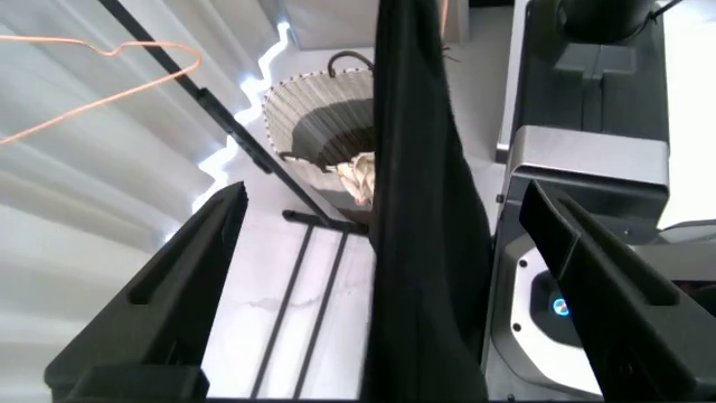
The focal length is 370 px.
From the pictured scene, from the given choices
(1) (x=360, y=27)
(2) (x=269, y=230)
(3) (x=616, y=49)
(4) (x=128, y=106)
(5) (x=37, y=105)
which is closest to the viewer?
(3) (x=616, y=49)

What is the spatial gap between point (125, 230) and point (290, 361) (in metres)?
0.690

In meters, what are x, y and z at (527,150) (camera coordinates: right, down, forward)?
(0.179, -0.055, 0.383)

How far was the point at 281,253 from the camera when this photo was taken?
138.0 centimetres

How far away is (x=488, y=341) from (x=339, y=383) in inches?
35.98

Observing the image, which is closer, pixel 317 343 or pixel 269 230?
pixel 317 343

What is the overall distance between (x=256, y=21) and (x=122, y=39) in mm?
640

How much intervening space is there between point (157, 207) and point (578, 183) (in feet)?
4.219

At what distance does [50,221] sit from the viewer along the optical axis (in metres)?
0.983

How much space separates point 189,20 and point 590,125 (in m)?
1.321

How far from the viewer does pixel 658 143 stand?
1.200 feet

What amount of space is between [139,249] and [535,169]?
4.173ft

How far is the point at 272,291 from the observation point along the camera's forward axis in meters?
1.327

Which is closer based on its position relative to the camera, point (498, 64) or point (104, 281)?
point (104, 281)

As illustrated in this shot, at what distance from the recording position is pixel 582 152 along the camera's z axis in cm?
37.3

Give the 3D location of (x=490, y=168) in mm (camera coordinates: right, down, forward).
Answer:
(476, -124, 1303)

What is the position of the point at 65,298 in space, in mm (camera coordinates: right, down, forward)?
(-850, 277, 1055)

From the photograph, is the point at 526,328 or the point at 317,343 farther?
the point at 317,343

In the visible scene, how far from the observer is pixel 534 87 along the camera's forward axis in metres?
0.420

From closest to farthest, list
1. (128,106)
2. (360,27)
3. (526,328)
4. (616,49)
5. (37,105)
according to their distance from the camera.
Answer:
(526,328), (616,49), (37,105), (128,106), (360,27)

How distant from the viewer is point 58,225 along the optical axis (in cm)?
100.2

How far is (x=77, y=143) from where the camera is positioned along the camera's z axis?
3.305 feet

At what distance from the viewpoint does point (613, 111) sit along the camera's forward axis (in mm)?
393
